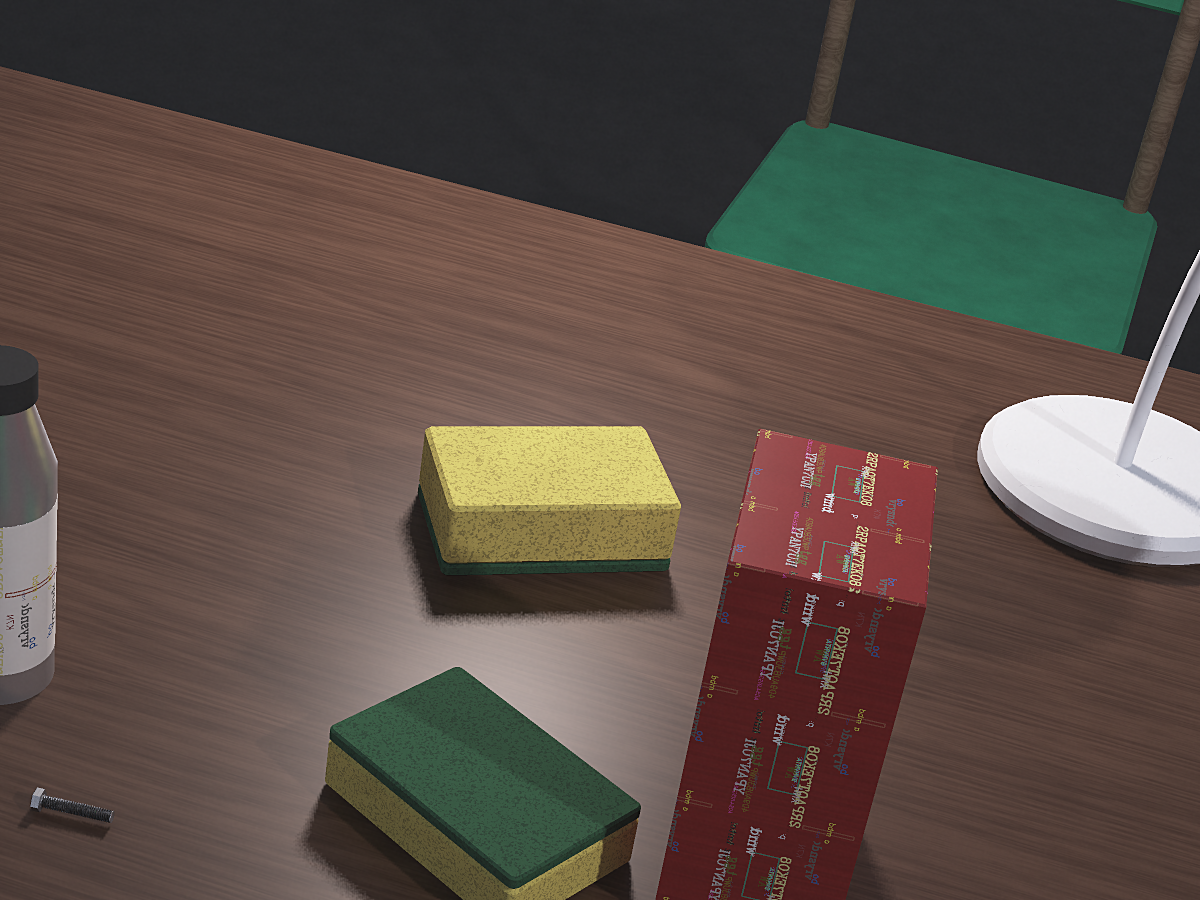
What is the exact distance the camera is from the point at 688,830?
785mm

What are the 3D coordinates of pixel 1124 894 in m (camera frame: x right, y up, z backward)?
(0.210, -0.178, -0.860)

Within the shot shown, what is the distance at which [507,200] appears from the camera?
1.33 metres

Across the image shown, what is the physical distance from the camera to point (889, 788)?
89.5 centimetres

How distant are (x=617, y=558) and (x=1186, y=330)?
2.45 meters

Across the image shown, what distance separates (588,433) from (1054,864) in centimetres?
30.4

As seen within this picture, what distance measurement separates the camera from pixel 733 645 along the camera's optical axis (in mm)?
741

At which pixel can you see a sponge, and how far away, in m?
[481,792], 0.812 m

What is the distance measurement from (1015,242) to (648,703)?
4.956ft

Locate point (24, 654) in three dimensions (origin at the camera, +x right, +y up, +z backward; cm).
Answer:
(-22.8, -8.1, -85.1)

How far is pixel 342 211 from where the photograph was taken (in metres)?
1.28

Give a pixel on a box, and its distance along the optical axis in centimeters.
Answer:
(802, 673), 74.2 centimeters

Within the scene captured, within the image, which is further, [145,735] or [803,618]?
[145,735]

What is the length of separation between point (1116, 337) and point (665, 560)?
4.179 ft

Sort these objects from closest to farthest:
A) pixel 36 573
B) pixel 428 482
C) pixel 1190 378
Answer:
pixel 36 573 < pixel 428 482 < pixel 1190 378

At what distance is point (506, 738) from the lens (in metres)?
0.84

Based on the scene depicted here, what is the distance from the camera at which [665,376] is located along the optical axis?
3.826ft

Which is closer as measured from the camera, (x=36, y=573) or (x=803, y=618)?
(x=803, y=618)

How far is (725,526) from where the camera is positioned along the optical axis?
104.8cm
